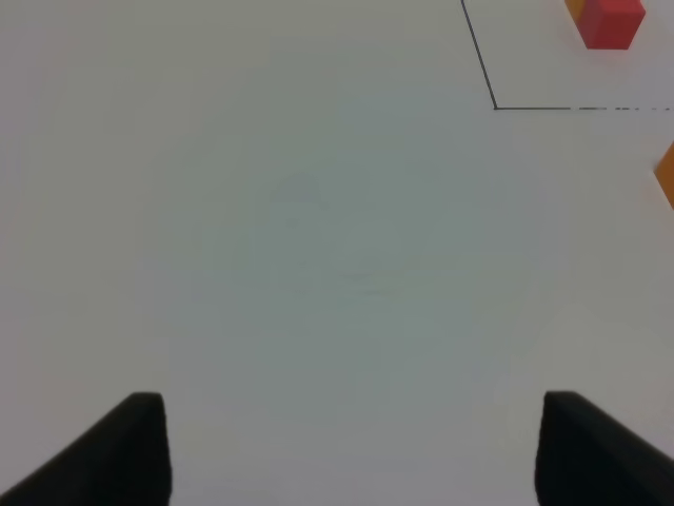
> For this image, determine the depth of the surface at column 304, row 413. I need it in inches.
14.1 in
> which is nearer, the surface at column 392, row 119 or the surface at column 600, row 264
The surface at column 600, row 264
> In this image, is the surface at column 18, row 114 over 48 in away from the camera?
No
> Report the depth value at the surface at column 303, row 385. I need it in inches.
14.5 in
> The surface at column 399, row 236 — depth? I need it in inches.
17.5 in
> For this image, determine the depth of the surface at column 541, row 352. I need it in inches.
15.6 in
